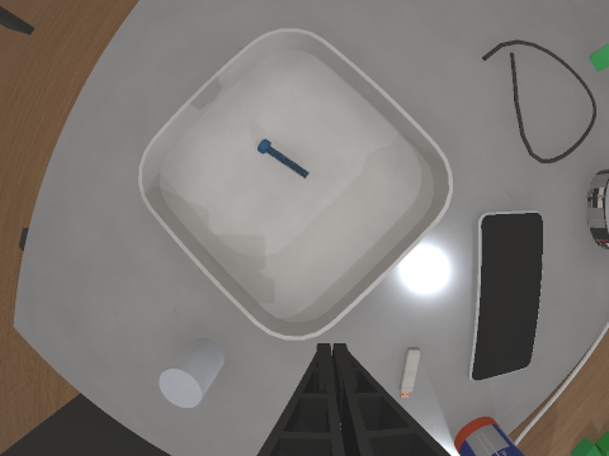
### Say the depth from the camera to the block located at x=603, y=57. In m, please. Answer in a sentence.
The camera sees the block located at x=603, y=57 at a depth of 0.184 meters.

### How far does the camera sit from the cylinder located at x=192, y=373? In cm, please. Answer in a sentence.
Looking through the camera, the cylinder located at x=192, y=373 is about 17.8 centimeters away.

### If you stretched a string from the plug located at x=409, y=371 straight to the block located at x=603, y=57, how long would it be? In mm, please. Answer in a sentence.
In the real scene, the plug located at x=409, y=371 and the block located at x=603, y=57 are separated by 401 millimeters, point to point.

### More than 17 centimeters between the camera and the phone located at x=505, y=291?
Yes.

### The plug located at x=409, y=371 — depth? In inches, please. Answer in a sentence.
The plug located at x=409, y=371 is at a depth of 8.6 inches.

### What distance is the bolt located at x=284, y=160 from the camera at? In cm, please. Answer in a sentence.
The range from the camera to the bolt located at x=284, y=160 is 21.3 centimeters.

